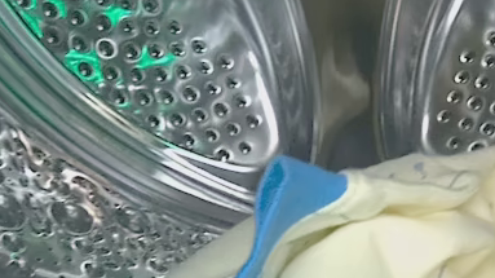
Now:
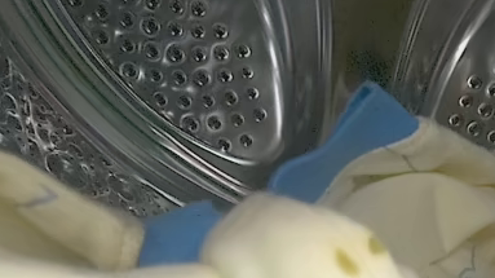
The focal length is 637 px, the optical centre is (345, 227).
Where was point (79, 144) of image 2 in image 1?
[81, 184]
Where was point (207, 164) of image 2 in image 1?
[211, 176]
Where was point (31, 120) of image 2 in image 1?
[30, 172]
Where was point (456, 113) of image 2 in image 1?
[454, 90]
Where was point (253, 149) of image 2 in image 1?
[253, 155]
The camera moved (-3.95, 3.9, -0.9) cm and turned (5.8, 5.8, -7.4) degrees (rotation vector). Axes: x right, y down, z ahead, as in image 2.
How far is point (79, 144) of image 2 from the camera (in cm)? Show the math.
Match in image 1: (81, 184)
Lens distortion: small
Corrected for the turn = (81, 184) rotated by (-5.8, -5.8, 7.4) degrees = (7, 208)
Disparity in x = 7 - 79 = -72 px
Pixels from centre = 7 - 345 = -338 px
Depth = (focal length · move right - pixels from centre · move ahead) / disparity = (637 · (-3.95) - (-338) · (-0.9)) / (-72) = (-2516.15 - 304.2) / (-72) = -2820.35 / (-72) = 39.2 cm
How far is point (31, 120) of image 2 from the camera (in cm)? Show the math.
Match in image 1: (30, 172)
Lens distortion: small
Corrected for the turn = (30, 172) rotated by (-5.8, -5.8, 7.4) degrees = (-46, 189)
Disparity in x = -46 - 31 = -77 px
Pixels from centre = -46 - 345 = -391 px
Depth = (focal length · move right - pixels from centre · move ahead) / disparity = (637 · (-3.95) - (-391) · (-0.9)) / (-77) = (-2516.15 - 351.9) / (-77) = -2868.05 / (-77) = 37.2 cm
